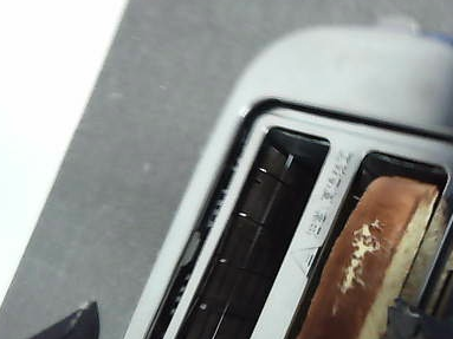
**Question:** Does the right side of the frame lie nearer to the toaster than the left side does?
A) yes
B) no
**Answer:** A)

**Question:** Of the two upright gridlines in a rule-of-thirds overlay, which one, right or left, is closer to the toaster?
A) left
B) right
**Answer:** B)

